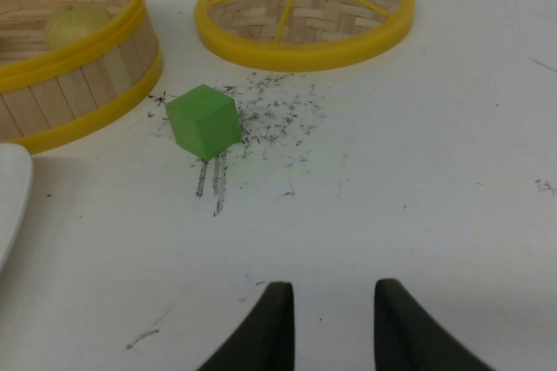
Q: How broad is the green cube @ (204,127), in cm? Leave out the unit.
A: 5.0
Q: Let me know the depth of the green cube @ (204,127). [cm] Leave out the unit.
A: 31.4
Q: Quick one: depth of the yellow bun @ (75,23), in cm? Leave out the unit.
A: 37.7
